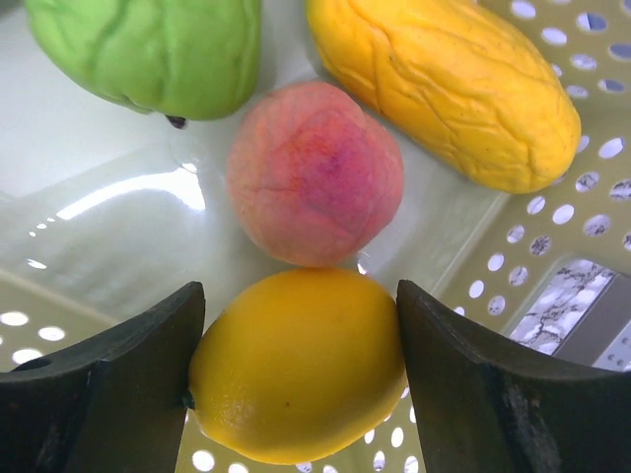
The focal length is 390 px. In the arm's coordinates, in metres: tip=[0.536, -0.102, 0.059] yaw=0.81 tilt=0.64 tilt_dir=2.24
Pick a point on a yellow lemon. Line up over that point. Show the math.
Yellow lemon: at (297, 371)
Going straight down, the gripper lands at: (302, 289)
Error right in the image ≈ -0.004 m
Error up in the image ≈ -0.007 m
Image right, in the arm's axes = (cos(yaw), sin(yaw)) = (cos(0.81), sin(0.81)) = (0.689, 0.724)
Image up, in the arm's axes = (-sin(yaw), cos(yaw)) = (-0.724, 0.689)
Move = error right × image right + error up × image up = -0.004 × (0.689, 0.724) + (-0.007) × (-0.724, 0.689) = (0.002, -0.008) m
New position = tip + move = (0.536, -0.102) + (0.002, -0.008) = (0.538, -0.110) m
Length of the move = √(0.002² + (-0.008)²) = 0.008 m
Lined up before moving (within 0.02 m)? 0.008 < 0.02, so yes
